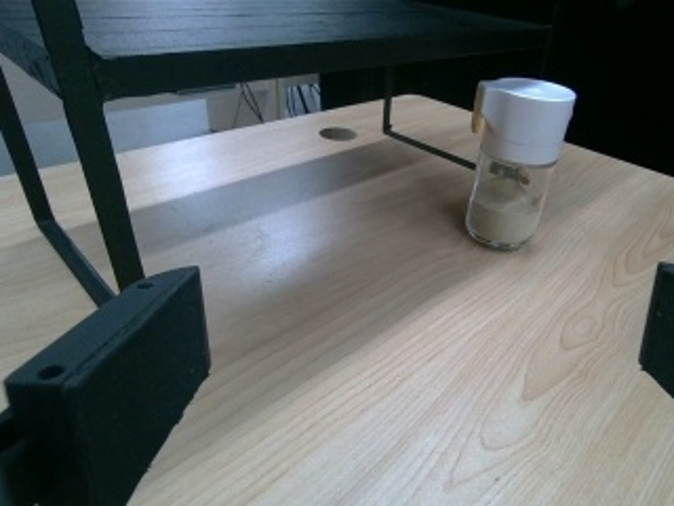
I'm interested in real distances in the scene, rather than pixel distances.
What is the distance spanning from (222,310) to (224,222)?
0.148 m

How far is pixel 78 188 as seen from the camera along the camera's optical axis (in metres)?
0.543

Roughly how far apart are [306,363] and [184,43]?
215 mm

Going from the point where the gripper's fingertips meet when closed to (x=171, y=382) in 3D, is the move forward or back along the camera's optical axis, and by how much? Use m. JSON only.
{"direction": "back", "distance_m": 0.030}

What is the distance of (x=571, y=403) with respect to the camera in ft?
0.995

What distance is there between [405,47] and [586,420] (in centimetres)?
29.3

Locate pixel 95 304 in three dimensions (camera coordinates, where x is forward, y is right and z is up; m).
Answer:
(0.371, -0.188, -0.040)

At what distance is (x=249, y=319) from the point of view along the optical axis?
365 millimetres

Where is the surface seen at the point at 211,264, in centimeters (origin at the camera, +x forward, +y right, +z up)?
(42.7, -11.3, -1.1)

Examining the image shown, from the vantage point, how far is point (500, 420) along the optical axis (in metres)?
0.291

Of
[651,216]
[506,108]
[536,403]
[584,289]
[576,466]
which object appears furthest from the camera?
[651,216]

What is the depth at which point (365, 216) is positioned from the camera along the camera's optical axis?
52.3cm

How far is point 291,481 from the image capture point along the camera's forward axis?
0.252 meters

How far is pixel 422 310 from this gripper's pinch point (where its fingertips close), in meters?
0.280

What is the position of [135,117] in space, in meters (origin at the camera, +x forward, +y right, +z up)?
(1.663, -0.706, 0.481)

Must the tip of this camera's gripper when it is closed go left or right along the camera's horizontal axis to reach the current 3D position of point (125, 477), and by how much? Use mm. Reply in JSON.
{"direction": "left", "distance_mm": 50}

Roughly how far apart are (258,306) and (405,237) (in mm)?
186

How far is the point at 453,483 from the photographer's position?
0.253 metres

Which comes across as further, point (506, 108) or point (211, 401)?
point (506, 108)

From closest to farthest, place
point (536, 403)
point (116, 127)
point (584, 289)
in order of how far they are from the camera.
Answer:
point (536, 403), point (584, 289), point (116, 127)

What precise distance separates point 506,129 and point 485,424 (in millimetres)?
241

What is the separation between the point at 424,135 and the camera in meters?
0.786

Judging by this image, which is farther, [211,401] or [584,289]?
[584,289]

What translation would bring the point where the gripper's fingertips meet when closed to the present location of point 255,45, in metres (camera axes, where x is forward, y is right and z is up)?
(0.150, -0.065, 0.124)

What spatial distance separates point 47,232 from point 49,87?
0.895 ft

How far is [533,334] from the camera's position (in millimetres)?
364

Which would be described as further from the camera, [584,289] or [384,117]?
[384,117]
